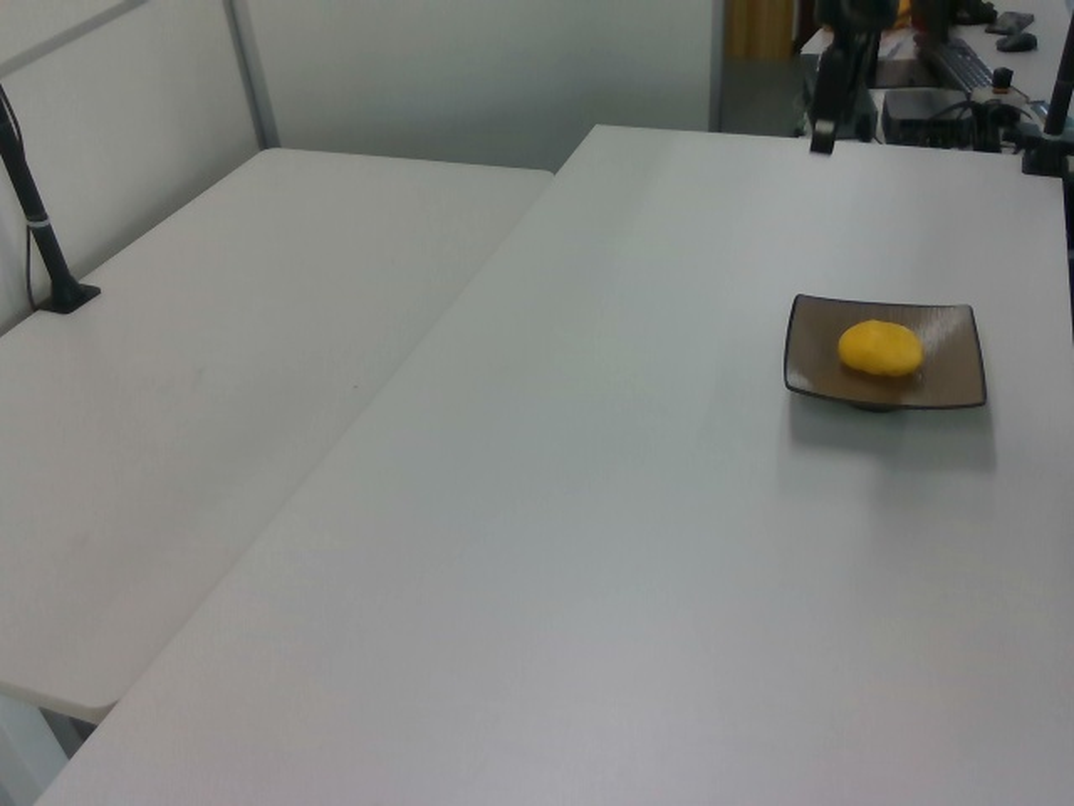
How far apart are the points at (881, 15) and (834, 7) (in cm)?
4.2
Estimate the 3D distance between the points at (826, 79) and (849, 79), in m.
0.050
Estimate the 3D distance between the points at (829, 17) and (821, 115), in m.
0.087
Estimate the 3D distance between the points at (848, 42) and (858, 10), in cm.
2.9
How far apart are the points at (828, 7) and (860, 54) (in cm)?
5.6
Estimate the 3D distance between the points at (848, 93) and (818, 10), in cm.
8.1
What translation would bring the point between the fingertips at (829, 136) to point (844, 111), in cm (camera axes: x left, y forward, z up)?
-2.2, 2.3, 3.2
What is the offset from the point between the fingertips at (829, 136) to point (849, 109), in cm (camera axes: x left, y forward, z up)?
-2.6, 2.0, 3.3
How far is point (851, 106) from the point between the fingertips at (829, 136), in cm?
4.8
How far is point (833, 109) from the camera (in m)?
0.949
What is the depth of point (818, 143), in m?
0.987
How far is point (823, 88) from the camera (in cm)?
94.0
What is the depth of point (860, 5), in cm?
92.0
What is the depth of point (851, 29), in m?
0.933
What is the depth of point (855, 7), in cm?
92.2
